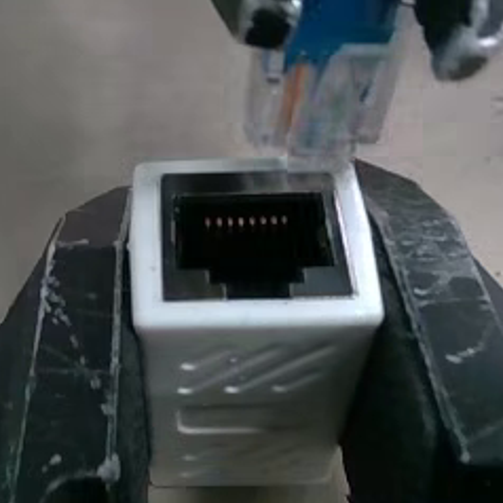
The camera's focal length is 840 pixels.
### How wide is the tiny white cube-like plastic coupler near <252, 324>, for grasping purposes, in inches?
0.8

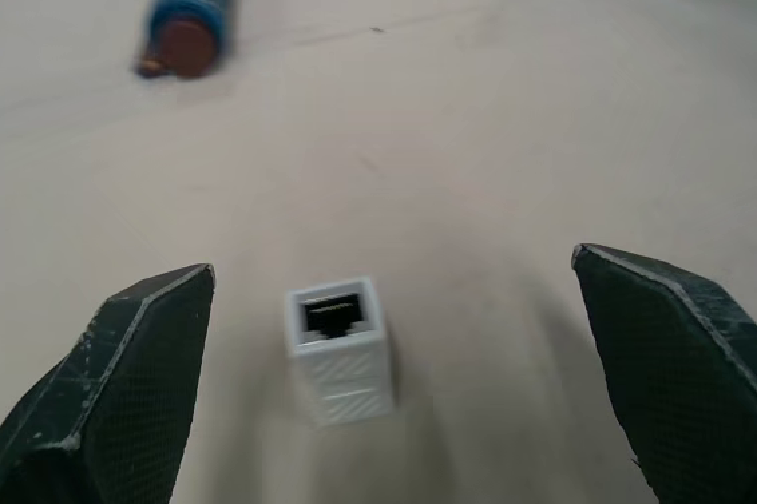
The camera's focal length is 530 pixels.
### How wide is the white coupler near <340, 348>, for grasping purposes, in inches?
0.8

